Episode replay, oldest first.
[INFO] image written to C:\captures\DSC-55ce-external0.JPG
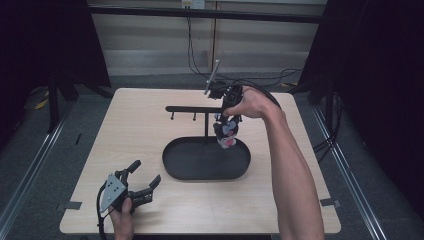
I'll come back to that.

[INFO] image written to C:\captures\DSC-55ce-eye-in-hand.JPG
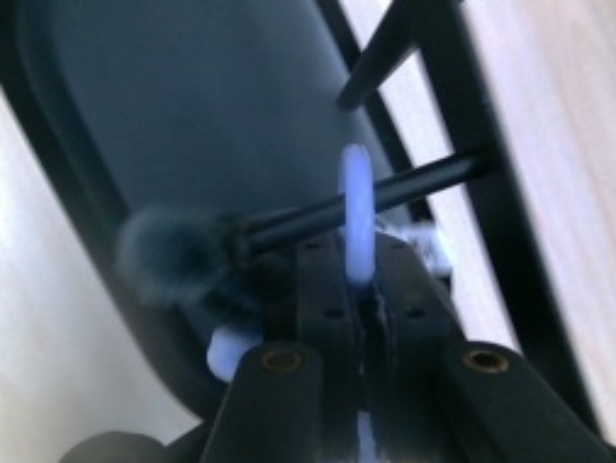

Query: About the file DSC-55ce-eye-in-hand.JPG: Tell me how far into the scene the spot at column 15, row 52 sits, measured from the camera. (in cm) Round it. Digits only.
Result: 26
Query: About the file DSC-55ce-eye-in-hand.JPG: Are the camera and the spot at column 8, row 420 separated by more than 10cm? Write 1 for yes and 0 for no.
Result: 1
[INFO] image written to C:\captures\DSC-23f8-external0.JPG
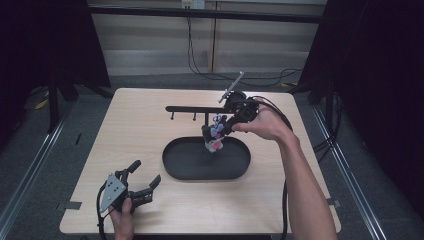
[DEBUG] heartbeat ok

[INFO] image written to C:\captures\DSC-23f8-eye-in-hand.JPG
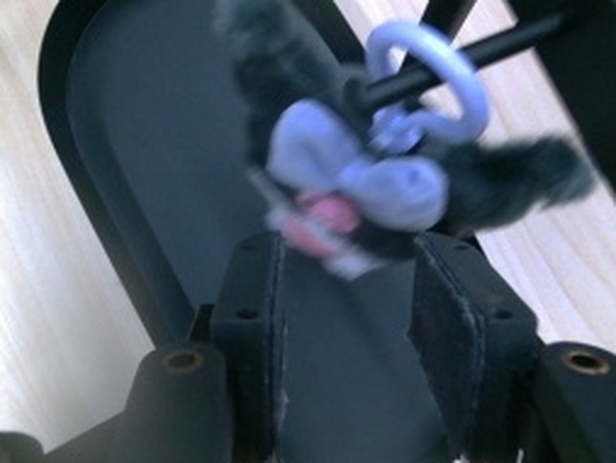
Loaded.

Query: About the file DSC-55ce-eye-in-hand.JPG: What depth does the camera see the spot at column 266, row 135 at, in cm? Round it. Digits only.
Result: 27
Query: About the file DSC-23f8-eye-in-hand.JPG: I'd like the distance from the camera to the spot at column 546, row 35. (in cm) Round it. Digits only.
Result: 10
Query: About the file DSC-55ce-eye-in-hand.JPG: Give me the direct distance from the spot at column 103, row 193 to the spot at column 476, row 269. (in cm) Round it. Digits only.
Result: 20
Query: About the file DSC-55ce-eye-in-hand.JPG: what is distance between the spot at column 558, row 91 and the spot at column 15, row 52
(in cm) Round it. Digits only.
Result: 27
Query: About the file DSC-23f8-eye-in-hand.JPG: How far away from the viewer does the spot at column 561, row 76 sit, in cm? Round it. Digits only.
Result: 10
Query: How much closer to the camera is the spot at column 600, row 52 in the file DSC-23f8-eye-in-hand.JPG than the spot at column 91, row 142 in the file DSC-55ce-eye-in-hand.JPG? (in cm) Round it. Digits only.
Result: 17
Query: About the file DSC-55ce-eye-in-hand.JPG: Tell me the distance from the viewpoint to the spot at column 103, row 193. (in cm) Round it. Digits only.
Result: 27
